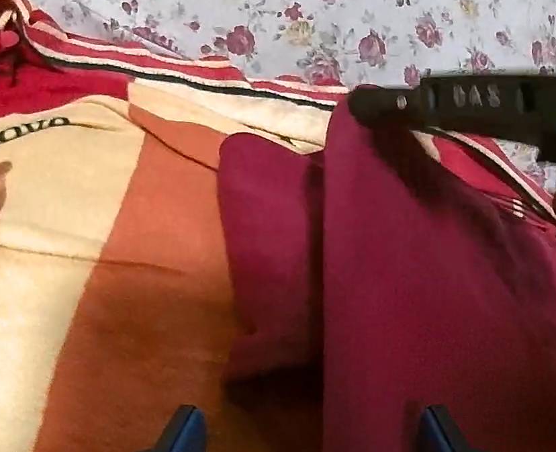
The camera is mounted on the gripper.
Operator: What's the distance from my viewpoint to point <137, 51>? In mm, please.
Robot: 302 mm
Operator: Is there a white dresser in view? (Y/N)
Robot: N
Operator: Locate a dark red garment and estimate the distance from the camera (mm).
Robot: <419, 285>, 148 mm
Operator: Which is further into the scene, point <217, 418> or point <59, 95>?
Robot: Point <59, 95>
